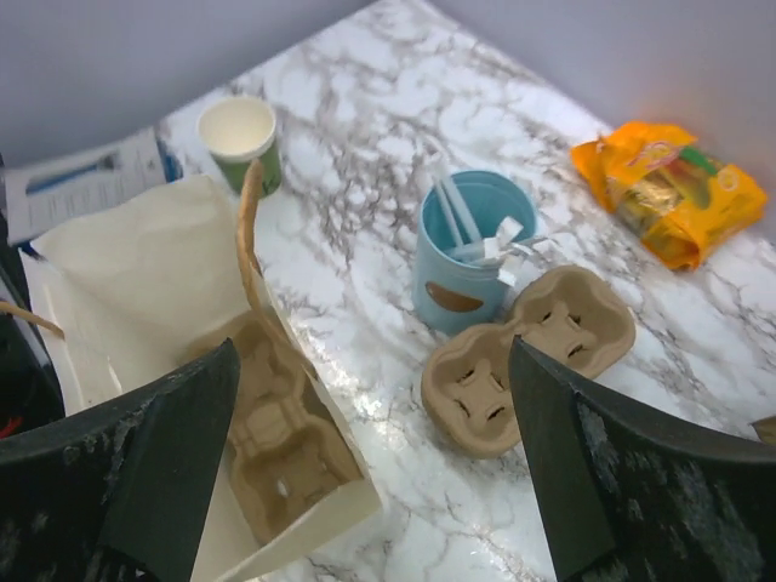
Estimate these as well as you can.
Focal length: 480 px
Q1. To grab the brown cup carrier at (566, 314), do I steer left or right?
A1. right

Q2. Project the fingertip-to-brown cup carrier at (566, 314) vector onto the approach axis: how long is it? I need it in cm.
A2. 22.3 cm

